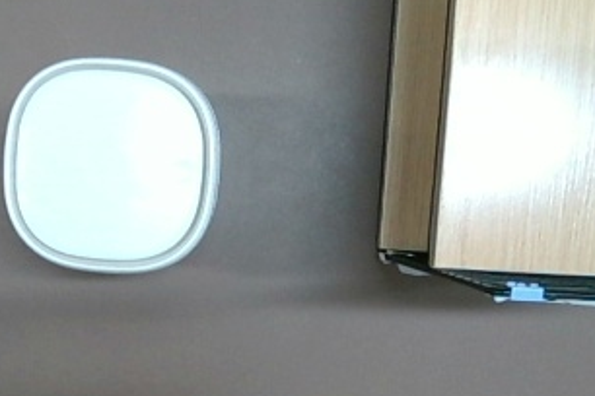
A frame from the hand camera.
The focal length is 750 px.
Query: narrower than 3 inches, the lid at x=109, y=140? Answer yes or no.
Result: no
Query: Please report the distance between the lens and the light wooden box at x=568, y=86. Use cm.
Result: 43.0
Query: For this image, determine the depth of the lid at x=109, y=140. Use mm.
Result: 454
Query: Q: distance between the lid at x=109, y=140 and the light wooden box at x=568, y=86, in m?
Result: 0.270
